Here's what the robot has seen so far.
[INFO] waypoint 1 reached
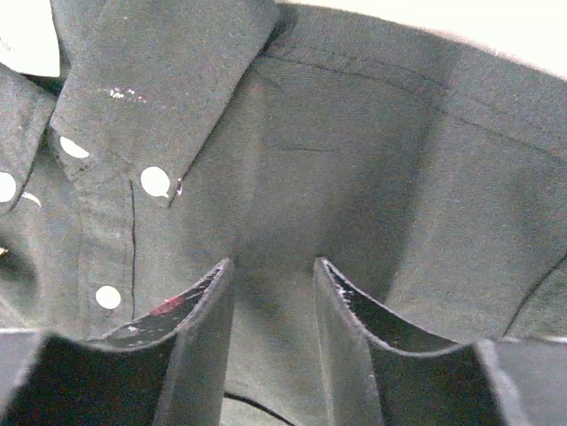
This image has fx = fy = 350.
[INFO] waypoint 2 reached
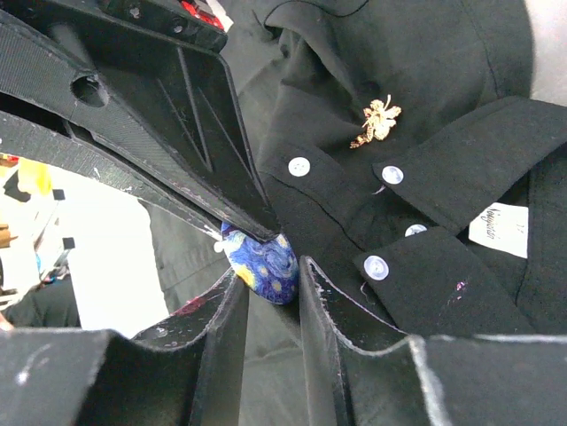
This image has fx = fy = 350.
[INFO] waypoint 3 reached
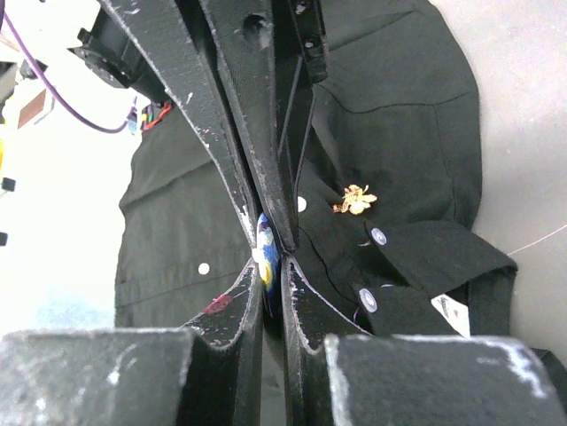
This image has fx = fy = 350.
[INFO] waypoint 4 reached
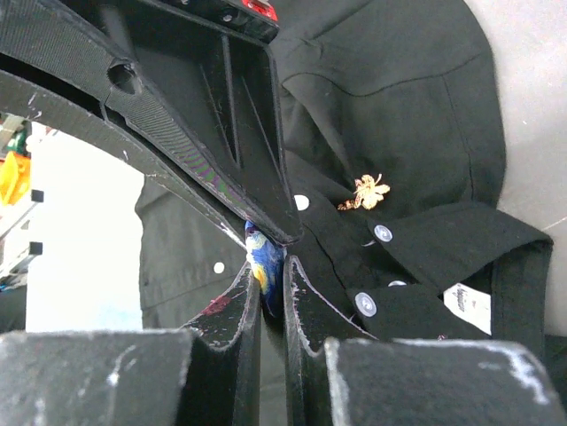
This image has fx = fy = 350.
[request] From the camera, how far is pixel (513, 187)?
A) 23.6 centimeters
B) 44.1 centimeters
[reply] A) 23.6 centimeters
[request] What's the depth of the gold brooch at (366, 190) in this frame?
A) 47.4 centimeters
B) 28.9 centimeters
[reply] B) 28.9 centimeters
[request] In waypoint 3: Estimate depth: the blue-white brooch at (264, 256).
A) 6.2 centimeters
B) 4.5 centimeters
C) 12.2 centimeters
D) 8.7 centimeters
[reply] C) 12.2 centimeters
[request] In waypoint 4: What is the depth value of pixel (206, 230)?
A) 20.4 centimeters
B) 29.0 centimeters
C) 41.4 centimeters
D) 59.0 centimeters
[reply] C) 41.4 centimeters
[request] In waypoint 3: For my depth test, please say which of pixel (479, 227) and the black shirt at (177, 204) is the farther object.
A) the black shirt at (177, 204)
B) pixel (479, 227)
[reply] A) the black shirt at (177, 204)
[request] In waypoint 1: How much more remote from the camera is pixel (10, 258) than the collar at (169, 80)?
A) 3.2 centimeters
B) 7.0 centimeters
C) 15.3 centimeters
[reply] B) 7.0 centimeters
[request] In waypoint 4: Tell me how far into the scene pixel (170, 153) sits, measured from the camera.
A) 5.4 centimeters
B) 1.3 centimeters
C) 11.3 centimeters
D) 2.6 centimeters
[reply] C) 11.3 centimeters
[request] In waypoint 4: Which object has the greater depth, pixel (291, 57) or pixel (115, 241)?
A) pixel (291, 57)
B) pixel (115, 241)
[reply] B) pixel (115, 241)
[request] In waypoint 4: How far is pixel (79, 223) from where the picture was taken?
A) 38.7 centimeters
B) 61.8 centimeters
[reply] B) 61.8 centimeters
